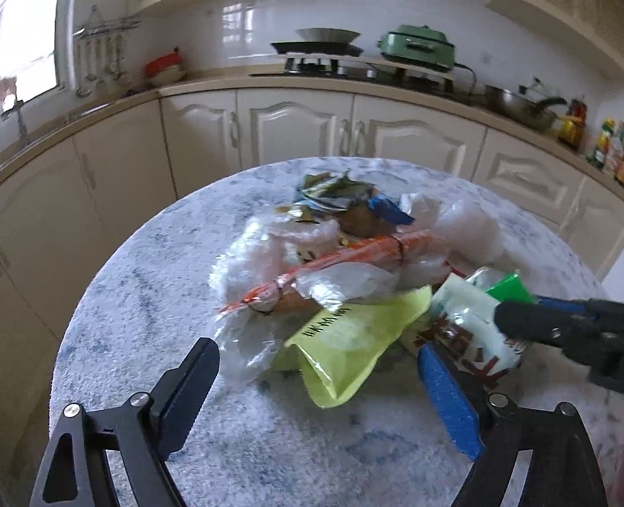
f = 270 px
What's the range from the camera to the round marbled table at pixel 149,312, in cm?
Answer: 20.7 centimetres from the camera.
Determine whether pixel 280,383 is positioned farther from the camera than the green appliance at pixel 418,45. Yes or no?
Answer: No.
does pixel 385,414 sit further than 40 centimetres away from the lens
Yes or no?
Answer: No.
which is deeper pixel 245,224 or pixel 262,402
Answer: My answer is pixel 245,224.
